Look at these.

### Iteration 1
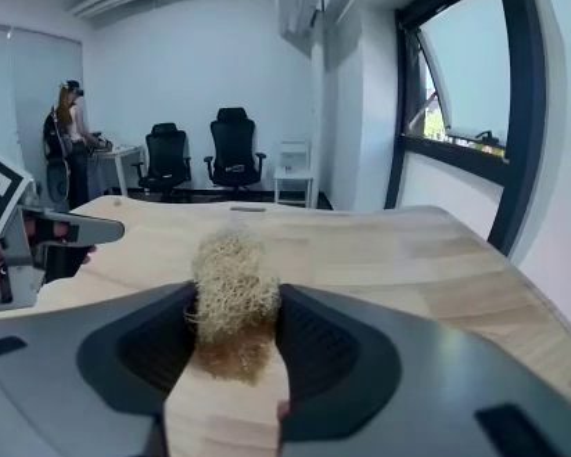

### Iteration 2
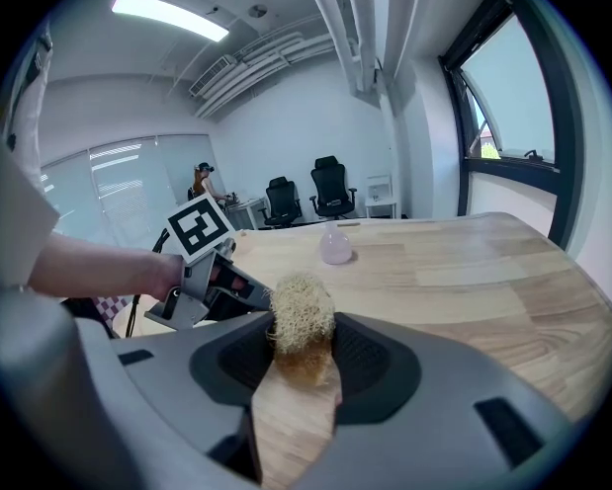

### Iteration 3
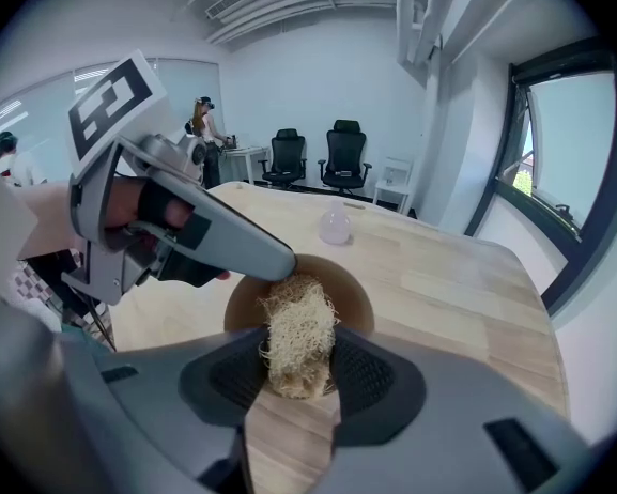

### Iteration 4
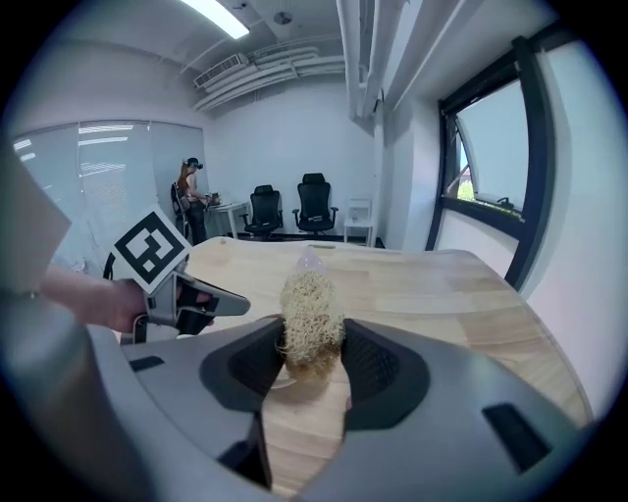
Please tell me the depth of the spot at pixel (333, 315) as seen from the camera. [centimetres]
Approx. 10 cm.
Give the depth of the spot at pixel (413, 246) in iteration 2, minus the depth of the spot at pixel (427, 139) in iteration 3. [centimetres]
-98 cm.
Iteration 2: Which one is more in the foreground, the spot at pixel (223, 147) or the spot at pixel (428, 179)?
The spot at pixel (428, 179).
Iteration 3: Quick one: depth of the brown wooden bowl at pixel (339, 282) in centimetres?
Approx. 13 cm.
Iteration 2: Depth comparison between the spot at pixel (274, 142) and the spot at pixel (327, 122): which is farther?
The spot at pixel (274, 142).
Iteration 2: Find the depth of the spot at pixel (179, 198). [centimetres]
Approx. 208 cm.
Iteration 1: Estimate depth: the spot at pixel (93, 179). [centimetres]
Approx. 209 cm.
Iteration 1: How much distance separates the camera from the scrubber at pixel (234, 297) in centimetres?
Approx. 10 cm.
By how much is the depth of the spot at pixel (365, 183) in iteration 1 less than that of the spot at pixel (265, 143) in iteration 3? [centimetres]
87 cm.
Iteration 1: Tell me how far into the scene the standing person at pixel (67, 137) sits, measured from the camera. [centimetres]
Approx. 128 cm.
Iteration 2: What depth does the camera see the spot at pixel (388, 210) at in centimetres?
Approx. 210 cm.
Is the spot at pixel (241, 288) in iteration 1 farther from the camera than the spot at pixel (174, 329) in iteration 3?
No.
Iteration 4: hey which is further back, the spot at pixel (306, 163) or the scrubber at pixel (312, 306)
The spot at pixel (306, 163).
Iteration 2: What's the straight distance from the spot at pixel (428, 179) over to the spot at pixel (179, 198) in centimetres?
Approx. 349 cm.
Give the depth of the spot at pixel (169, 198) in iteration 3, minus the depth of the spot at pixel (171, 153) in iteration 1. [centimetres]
-208 cm.
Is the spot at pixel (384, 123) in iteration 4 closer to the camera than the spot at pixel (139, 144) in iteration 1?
Yes.
